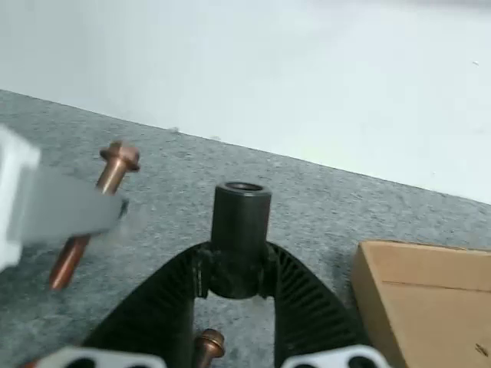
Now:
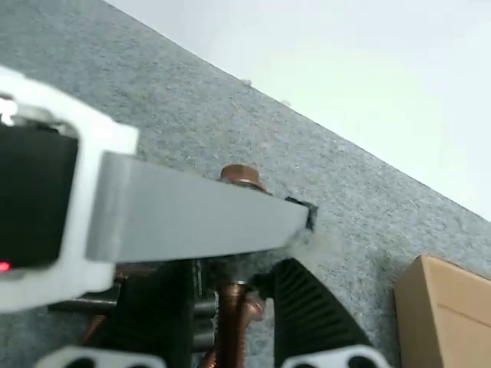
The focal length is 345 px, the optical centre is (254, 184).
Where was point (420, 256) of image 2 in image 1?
[360, 243]
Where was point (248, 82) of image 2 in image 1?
[175, 129]
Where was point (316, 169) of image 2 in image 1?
hidden
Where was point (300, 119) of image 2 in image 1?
[232, 149]
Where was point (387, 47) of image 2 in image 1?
[285, 64]
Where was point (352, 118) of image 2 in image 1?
[279, 134]
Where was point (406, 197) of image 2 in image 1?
[347, 191]
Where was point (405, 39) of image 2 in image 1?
[298, 53]
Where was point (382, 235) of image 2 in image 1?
[331, 234]
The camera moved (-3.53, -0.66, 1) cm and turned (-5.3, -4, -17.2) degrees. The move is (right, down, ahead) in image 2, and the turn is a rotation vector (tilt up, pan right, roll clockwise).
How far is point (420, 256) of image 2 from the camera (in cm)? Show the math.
Same point in image 1: (360, 243)
Lens distortion: small
Corrected for the turn = (360, 243) rotated by (5.3, 4, 17.2) degrees = (367, 244)
Disparity in x = 367 - 420 = -53 px
Pixels from centre = 367 - 254 = 113 px
Depth = (focal length · move right - pixels from centre · move ahead) / disparity = (345 · (-3.53) - 113 · 1) / (-53) = (-1217.85 - 113) / (-53) = -1330.85 / (-53) = 25.1 cm
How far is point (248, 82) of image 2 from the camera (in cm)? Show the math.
Same point in image 1: (175, 129)
Lens distortion: small
Corrected for the turn = (175, 129) rotated by (5.3, 4, 17.2) degrees = (223, 79)
Disparity in x = 223 - 248 = -25 px
Pixels from centre = 223 - 254 = -31 px
Depth = (focal length · move right - pixels from centre · move ahead) / disparity = (345 · (-3.53) - (-31) · 1) / (-25) = (-1217.85 - (-31)) / (-25) = -1186.85 / (-25) = 47.5 cm
